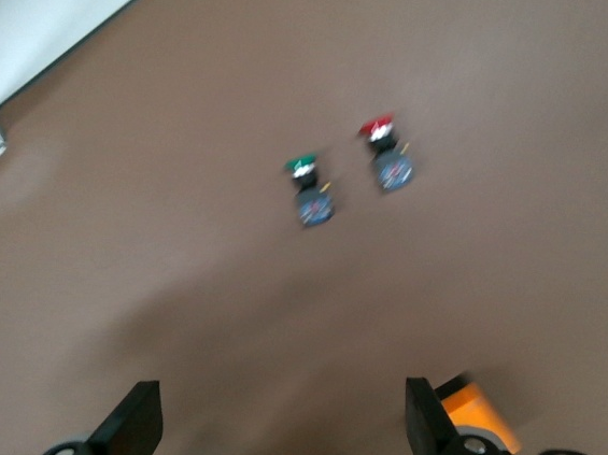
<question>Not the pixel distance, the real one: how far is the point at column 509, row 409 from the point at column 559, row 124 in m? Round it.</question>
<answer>0.35 m.</answer>
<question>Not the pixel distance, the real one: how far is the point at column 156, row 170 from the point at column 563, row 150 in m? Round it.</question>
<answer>0.49 m.</answer>
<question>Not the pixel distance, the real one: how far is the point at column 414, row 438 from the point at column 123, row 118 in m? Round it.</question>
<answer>0.53 m.</answer>
